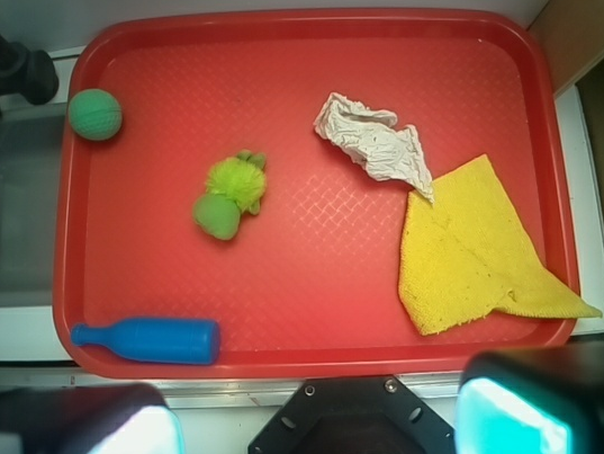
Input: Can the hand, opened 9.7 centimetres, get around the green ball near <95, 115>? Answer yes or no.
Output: Yes.
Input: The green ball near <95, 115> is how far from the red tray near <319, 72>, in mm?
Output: About 179 millimetres.
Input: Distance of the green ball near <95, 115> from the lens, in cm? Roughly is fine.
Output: About 27 centimetres.
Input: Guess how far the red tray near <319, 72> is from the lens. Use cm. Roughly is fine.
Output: About 30 centimetres.
